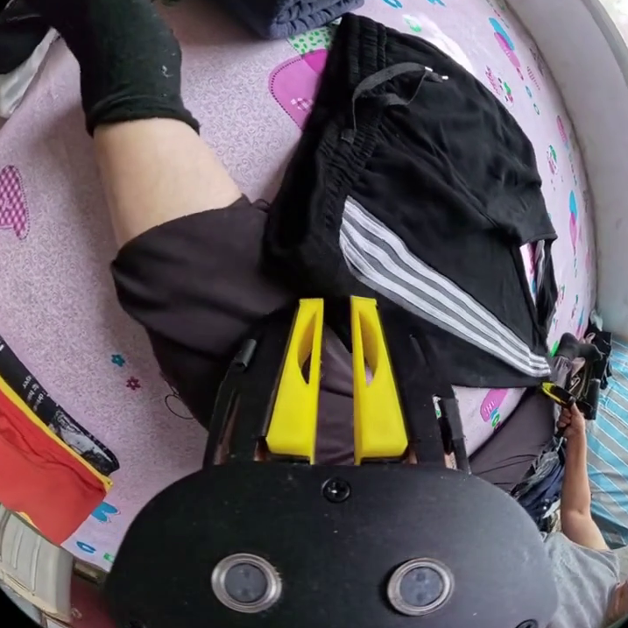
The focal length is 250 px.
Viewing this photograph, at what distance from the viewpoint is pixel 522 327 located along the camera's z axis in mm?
550

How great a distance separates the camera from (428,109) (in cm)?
27.2

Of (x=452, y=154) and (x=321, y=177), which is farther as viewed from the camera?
(x=452, y=154)

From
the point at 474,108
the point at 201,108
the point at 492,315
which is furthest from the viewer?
the point at 492,315

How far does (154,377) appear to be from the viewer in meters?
0.244

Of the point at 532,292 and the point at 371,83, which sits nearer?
the point at 371,83

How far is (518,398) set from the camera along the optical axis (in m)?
0.711

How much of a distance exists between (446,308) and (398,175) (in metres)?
0.234

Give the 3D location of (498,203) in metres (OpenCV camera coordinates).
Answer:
(0.383, -0.228, 0.392)

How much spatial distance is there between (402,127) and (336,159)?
0.135 meters

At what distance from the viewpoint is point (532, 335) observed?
60.4cm

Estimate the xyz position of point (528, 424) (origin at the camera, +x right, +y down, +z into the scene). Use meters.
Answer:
(0.762, 0.409, 0.625)

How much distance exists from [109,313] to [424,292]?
0.414 meters

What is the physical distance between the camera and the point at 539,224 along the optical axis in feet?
1.618

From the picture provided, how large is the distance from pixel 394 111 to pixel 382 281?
237 millimetres

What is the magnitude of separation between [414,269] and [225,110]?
32.1 centimetres

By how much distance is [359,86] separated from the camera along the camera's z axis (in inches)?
8.73

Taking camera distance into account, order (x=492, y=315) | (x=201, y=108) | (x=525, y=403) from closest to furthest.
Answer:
(x=201, y=108), (x=492, y=315), (x=525, y=403)

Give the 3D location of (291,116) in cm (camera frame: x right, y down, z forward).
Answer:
(-3.1, -23.5, 23.9)

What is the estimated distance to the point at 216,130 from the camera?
0.215m

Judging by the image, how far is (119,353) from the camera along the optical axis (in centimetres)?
22.6

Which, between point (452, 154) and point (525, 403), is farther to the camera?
point (525, 403)

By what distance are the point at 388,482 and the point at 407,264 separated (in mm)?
317
